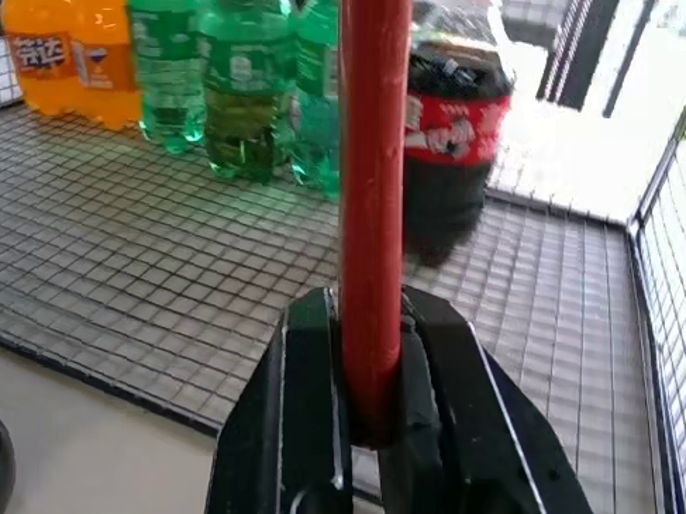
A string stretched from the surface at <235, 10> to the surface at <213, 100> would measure 0.054 m.
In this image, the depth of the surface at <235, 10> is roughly 0.305 m.
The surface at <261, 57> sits 0.312 m from the camera.
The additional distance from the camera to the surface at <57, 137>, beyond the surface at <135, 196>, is 0.058 m.
